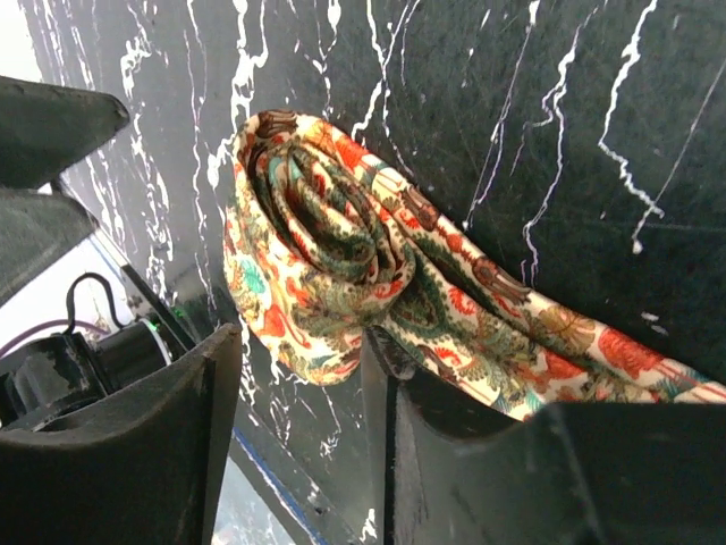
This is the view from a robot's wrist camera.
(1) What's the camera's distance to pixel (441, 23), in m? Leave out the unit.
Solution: 0.132
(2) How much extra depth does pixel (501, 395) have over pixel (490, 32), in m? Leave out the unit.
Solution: 0.028
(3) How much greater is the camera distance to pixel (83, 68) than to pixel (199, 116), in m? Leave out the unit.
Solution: 0.107
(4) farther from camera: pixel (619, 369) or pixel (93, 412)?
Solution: pixel (619, 369)
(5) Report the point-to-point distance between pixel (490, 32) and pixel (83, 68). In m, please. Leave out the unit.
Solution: 0.354
